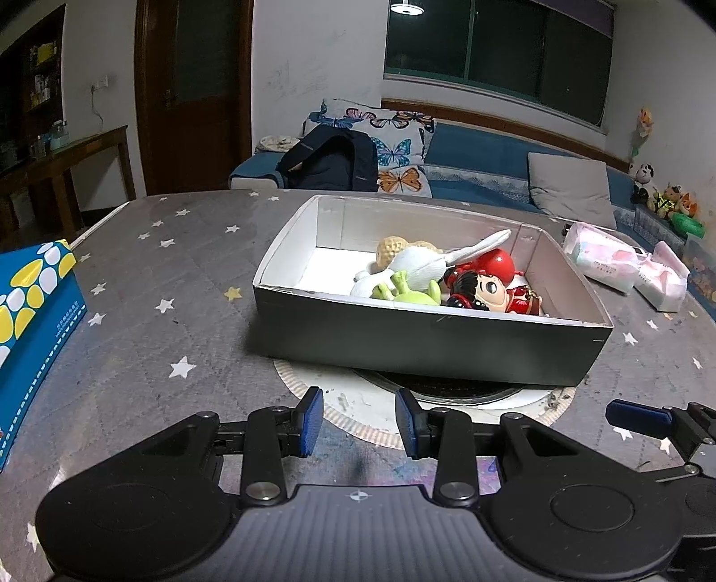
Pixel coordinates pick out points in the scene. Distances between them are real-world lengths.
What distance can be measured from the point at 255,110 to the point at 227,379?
1995 mm

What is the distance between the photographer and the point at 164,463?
0.063 m

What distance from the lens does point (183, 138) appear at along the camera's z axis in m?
1.867

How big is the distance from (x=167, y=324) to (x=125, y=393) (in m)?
0.087

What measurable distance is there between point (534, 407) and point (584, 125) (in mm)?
2996

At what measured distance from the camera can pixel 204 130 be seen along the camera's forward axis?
1851mm

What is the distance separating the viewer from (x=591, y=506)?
4.6cm

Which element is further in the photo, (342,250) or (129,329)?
(342,250)

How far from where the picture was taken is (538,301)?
26.9 cm

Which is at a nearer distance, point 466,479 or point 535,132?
point 466,479

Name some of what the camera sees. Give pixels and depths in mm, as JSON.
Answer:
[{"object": "red ball-shaped toy", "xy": [495, 262], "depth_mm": 316}, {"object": "round dark plate", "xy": [457, 394], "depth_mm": 248}, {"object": "star-print tablecloth", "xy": [179, 278], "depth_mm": 344}, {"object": "white plush", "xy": [425, 267], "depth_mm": 288}, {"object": "tan lumpy toy", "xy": [389, 251], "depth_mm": 328}, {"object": "grey box", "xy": [430, 340], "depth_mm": 226}]

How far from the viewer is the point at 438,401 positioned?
0.242 meters

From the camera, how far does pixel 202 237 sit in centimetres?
42.6

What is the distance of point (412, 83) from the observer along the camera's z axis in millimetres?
1917

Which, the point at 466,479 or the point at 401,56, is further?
the point at 401,56

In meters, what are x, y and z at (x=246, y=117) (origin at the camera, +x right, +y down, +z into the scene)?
(-0.691, -1.212, 1.684)

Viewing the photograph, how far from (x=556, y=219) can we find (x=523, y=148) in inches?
56.78

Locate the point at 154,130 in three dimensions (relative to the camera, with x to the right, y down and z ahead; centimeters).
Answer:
(-143.1, -129.1, 172.4)
